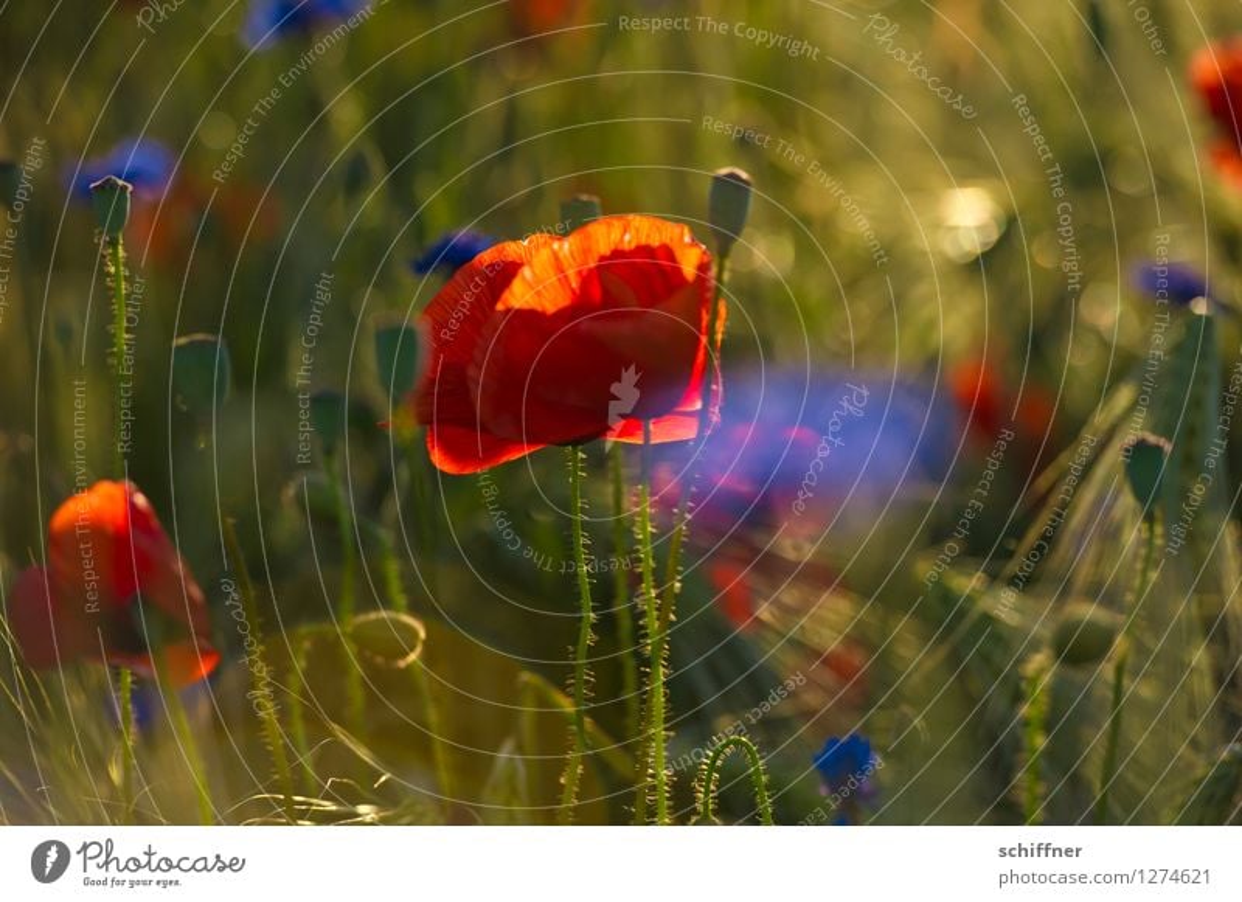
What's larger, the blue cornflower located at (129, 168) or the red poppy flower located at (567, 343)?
The red poppy flower.
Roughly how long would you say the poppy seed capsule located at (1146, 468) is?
2 cm.
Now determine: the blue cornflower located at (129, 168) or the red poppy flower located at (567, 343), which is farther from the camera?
The blue cornflower.
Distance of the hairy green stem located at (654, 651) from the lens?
56 cm.
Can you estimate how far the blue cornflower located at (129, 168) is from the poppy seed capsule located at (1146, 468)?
29 cm.
